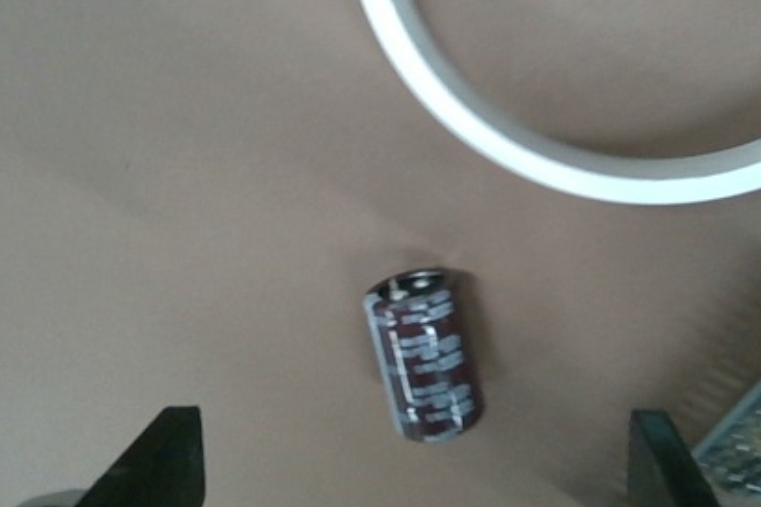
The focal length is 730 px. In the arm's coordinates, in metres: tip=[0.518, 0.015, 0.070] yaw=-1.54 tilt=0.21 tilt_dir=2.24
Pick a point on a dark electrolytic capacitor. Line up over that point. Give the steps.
Dark electrolytic capacitor: pixel (411, 308)
Spot straight below the gripper: (457, 343)
Offset right in the picture ≈ -0.014 m
Offset up in the picture ≈ 0.010 m
Picture right, in the arm's axes = (cos(yaw), sin(yaw)) = (cos(-1.54), sin(-1.54)) = (0.031, -1.000)
Picture up, in the arm's axes = (-sin(yaw), cos(yaw)) = (1.000, 0.031)
Move = offset right × picture right + offset up × picture up = -0.014 × (0.031, -1.000) + 0.010 × (1.000, 0.031) = (0.010, 0.014) m
Goal = tip + move = (0.518, 0.015) + (0.010, 0.014) = (0.528, 0.029) m
Length of the move = √(0.010² + 0.014²) = 0.017 m
Lined up before the move (within 0.02 m)? 0.017 < 0.02, so yes
